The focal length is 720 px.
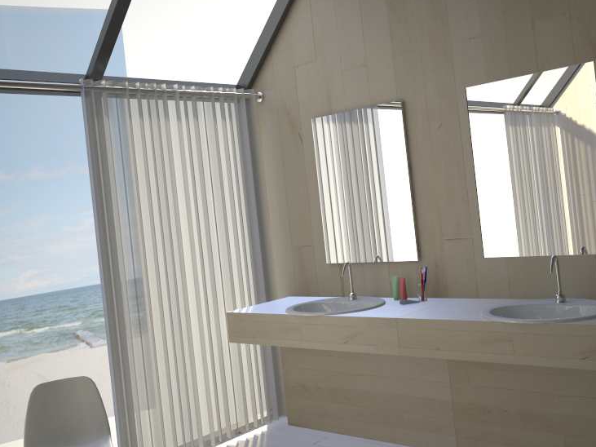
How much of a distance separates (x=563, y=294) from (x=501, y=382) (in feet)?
1.85

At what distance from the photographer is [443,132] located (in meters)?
3.71

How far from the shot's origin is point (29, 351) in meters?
13.4

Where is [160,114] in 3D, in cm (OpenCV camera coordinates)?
(-77, -61, 407)

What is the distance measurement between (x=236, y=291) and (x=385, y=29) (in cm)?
176

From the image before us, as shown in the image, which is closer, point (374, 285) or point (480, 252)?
point (480, 252)

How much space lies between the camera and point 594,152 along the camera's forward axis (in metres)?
3.19

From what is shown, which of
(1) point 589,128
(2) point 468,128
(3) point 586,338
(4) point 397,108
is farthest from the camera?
(4) point 397,108

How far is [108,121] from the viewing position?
12.4 ft

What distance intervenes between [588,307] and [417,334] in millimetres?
753

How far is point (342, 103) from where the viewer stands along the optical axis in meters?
4.15

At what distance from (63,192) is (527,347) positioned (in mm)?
12106

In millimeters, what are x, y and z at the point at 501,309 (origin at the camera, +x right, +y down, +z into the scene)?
(930, 392, 3276)

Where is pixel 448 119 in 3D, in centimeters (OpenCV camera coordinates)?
(78, -54, 368)

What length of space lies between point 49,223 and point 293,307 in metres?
10.6

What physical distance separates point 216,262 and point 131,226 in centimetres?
59

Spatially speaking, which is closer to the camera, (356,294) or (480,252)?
(480,252)

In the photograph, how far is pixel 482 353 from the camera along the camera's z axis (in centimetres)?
308

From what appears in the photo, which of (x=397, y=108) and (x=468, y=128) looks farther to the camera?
(x=397, y=108)

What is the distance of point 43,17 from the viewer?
1363cm

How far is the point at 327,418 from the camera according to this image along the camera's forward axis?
428cm

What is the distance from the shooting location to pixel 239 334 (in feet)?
13.6

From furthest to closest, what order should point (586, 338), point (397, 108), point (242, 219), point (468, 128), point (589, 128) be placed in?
point (242, 219)
point (397, 108)
point (468, 128)
point (589, 128)
point (586, 338)
